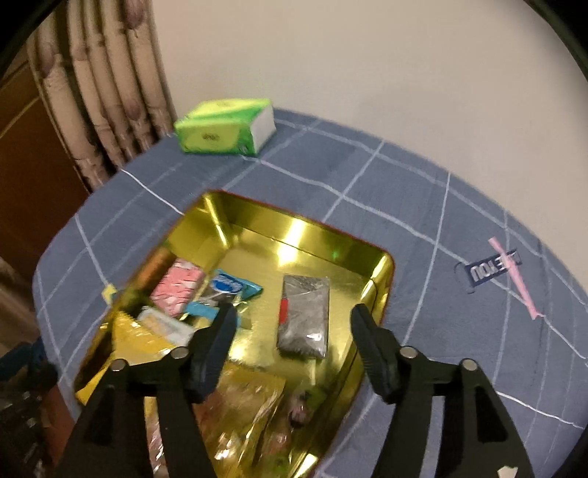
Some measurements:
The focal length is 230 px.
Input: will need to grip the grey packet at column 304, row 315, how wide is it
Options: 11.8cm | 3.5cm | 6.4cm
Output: 3.5cm
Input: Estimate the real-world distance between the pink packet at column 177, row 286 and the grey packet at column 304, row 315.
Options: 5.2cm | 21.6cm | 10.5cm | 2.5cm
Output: 10.5cm
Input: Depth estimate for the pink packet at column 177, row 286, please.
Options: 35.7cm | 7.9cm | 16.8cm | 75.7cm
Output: 16.8cm
